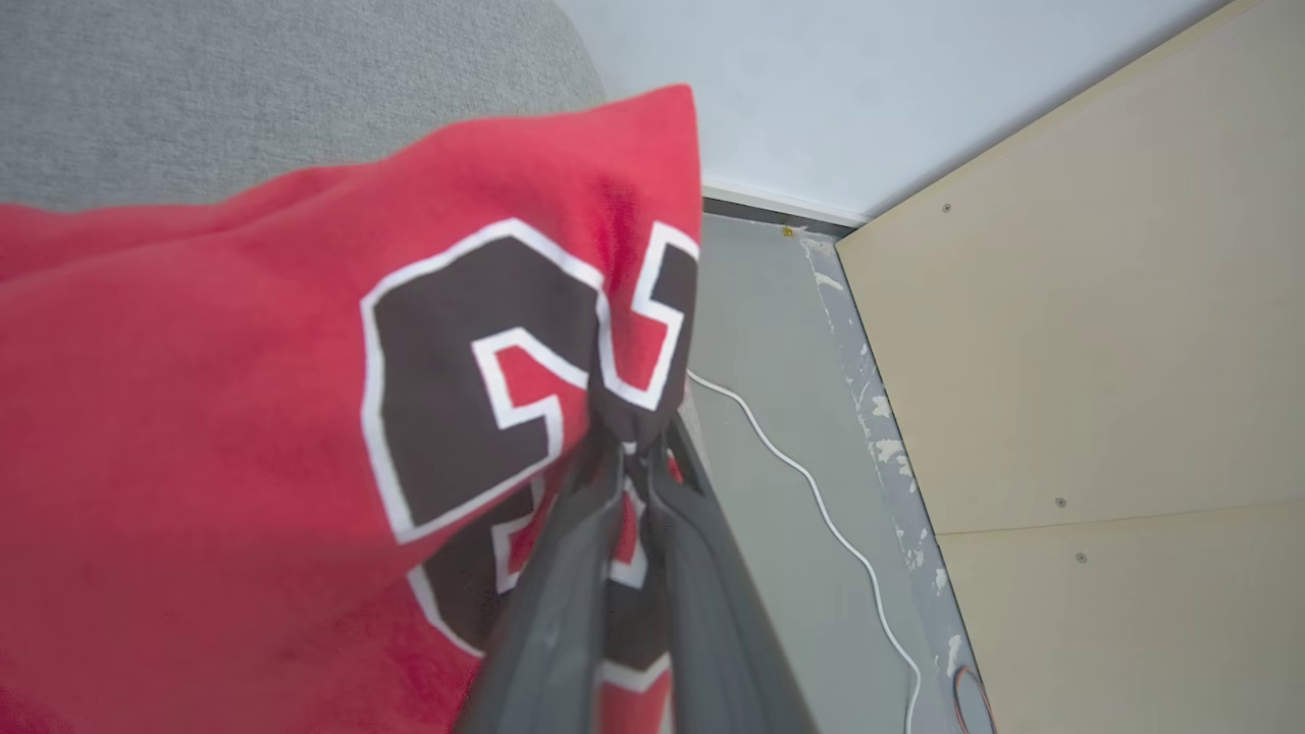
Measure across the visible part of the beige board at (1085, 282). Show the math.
True span ≈ 57.8 cm
Edges: (1069, 102), (1107, 519)
Apparent span = √((1107 − 1069)² + (519 − 102)²) = 419 px
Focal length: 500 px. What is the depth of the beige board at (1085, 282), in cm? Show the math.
Depth = focal length × true span / apparent span = 500 × 57.8 / 419 = 69.0 cm
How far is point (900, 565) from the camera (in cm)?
79.8
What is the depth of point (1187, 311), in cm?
59.1
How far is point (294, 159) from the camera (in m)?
0.165
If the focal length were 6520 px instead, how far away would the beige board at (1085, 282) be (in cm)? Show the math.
Depth = focal length × true span / apparent span = 6520 × 57.8 / 419 = 899.4 cm
